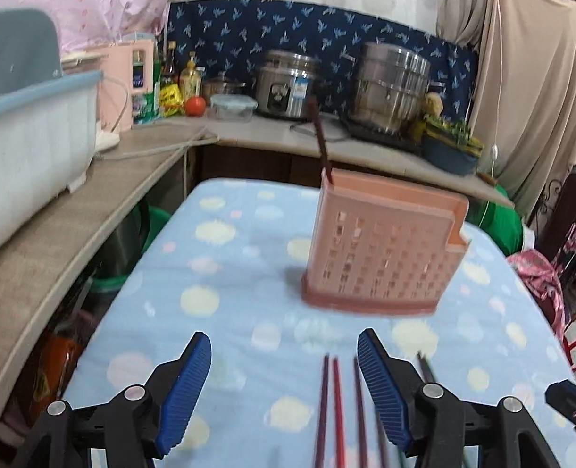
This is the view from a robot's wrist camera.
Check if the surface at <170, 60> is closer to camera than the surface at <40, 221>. no
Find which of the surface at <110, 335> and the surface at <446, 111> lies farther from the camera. surface at <446, 111>
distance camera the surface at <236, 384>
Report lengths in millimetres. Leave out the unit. 237
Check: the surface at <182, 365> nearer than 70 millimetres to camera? no
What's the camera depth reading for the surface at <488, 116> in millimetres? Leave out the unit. 1038
